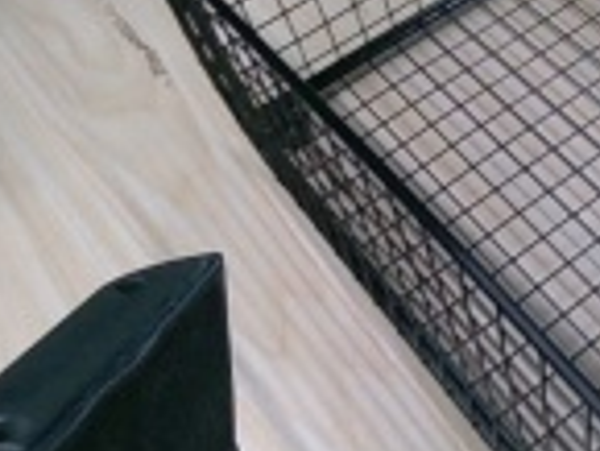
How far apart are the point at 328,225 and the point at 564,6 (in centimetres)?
13.3

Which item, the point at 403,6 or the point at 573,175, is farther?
the point at 403,6

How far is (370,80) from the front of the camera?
35.3cm

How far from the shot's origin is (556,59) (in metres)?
0.332

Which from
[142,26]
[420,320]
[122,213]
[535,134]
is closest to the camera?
[420,320]

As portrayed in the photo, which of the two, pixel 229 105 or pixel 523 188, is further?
pixel 229 105

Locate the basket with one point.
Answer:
[448,279]

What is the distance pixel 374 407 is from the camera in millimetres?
275

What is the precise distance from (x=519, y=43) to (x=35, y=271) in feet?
0.646

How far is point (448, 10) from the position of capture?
36.2 cm

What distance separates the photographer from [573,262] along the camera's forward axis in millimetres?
279

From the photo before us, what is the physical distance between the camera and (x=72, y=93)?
0.399 meters

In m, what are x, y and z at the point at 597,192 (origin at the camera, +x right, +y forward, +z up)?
(0.100, 0.291, 0.011)

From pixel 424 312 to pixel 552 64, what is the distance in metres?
0.114

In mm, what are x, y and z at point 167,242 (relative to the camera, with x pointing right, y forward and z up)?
(-44, 337, -6)

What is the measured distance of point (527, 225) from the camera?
0.291m

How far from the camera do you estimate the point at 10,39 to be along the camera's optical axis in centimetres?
43.2

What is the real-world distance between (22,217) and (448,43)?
6.85 inches
